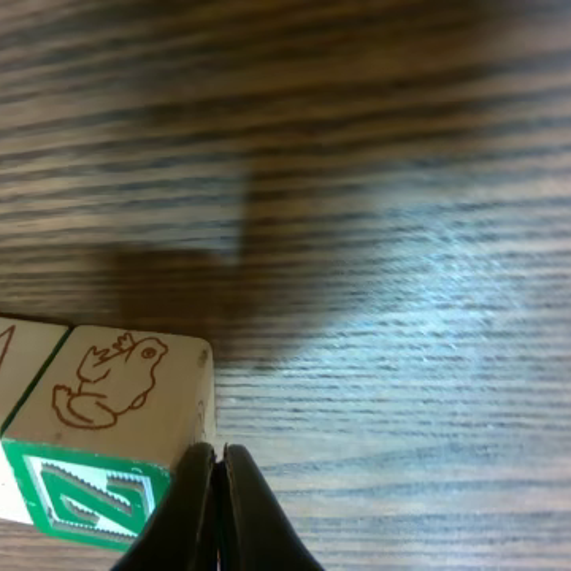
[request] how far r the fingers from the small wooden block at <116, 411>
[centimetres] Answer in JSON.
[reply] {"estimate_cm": 2.2}
